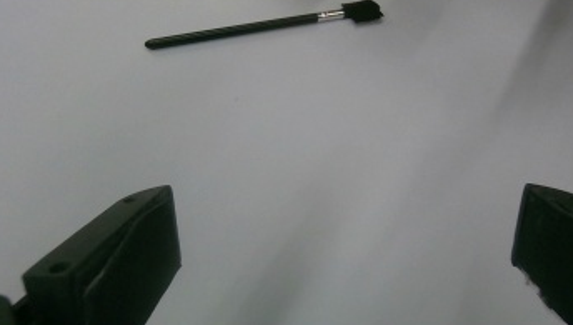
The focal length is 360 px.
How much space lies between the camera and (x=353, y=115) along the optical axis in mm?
213

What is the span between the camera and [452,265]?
0.170 metres

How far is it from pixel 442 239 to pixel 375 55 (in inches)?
5.05

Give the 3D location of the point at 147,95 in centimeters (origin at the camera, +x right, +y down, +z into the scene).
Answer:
(-7.9, -3.8, 21.2)

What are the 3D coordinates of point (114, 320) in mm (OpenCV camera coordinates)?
(-32, 29, 67)

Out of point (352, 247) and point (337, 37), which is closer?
point (352, 247)

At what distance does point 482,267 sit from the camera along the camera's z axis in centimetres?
17.0

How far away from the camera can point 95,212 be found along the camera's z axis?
175 millimetres

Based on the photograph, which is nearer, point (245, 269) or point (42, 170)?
point (245, 269)

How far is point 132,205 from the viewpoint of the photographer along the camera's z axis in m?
0.082

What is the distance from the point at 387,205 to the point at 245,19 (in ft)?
0.518

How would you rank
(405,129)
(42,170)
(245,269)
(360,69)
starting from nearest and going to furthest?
1. (245,269)
2. (42,170)
3. (405,129)
4. (360,69)

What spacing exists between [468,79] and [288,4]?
13.5 centimetres

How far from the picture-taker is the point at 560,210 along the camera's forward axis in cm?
7.3

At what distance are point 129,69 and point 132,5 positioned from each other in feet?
0.187

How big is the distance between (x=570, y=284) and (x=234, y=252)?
0.425ft

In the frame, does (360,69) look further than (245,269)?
Yes

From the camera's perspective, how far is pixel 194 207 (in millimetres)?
179

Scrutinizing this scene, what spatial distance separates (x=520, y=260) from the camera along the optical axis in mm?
83

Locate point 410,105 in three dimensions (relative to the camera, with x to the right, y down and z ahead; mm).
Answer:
(77, -35, 220)

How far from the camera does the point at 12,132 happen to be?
19.5 centimetres

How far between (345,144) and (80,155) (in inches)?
5.46

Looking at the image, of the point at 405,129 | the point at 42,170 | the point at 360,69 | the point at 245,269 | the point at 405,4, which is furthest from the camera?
the point at 405,4
